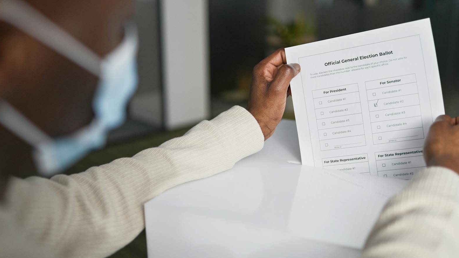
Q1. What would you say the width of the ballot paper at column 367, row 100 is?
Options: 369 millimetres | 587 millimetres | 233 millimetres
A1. 233 millimetres

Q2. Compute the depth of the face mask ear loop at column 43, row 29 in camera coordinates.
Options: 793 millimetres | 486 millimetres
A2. 486 millimetres

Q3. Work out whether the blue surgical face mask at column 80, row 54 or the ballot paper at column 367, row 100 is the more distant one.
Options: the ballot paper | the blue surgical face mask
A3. the ballot paper

